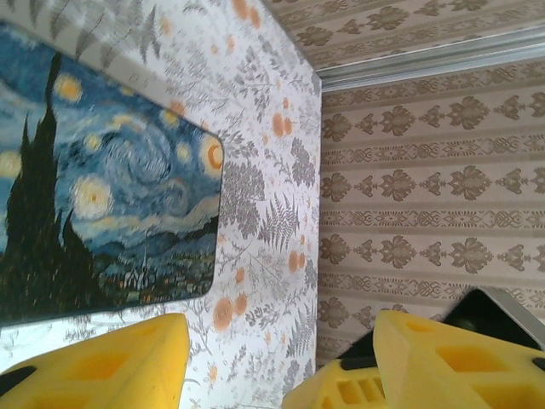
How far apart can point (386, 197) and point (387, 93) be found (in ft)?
0.762

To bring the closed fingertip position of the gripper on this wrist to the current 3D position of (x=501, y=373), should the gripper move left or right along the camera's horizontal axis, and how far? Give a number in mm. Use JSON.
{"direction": "right", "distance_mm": 39}

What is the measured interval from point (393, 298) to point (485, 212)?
0.244 m

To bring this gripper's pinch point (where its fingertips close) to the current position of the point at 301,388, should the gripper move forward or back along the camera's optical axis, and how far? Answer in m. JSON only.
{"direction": "forward", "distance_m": 0.051}

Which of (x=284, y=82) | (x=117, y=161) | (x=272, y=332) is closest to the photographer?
(x=117, y=161)

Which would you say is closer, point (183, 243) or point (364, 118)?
point (183, 243)

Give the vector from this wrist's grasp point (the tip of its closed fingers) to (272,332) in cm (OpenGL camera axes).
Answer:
(-0.7, -16.5, -42.4)

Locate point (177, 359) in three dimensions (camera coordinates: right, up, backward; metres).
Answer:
(-0.025, -0.039, -0.084)

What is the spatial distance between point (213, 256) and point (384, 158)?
55.8 cm

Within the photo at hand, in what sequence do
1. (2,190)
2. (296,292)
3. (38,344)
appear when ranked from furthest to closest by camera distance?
(296,292)
(38,344)
(2,190)

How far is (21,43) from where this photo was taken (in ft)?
0.469

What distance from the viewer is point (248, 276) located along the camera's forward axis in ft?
1.496

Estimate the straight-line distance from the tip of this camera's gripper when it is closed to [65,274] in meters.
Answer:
0.123

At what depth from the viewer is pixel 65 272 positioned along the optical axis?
160 mm

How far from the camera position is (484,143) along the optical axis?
63.9 centimetres

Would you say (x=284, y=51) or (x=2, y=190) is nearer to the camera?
(x=2, y=190)

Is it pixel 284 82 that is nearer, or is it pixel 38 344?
pixel 38 344

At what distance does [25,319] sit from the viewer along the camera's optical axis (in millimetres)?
144

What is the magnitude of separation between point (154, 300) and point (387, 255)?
22.88 inches

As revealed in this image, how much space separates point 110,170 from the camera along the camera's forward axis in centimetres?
18.2

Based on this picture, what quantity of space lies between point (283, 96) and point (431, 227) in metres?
0.392

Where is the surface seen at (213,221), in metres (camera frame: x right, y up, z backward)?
(-0.050, -0.013, -0.266)

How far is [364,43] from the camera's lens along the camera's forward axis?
0.664m

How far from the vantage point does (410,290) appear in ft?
2.200

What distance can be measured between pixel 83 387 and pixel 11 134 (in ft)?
0.424

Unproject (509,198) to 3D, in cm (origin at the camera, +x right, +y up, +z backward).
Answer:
(43.6, 1.1, -61.1)

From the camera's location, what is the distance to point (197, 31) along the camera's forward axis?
36.3cm
